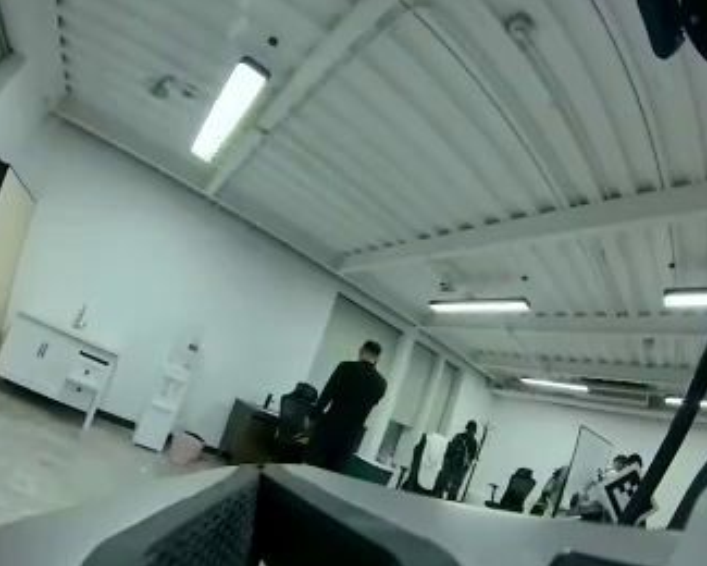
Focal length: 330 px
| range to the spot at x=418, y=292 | 15.8 feet |
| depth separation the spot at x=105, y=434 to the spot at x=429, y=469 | 4.4 feet |
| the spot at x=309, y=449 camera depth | 9.0 feet |
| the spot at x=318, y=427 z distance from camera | 9.2 feet |
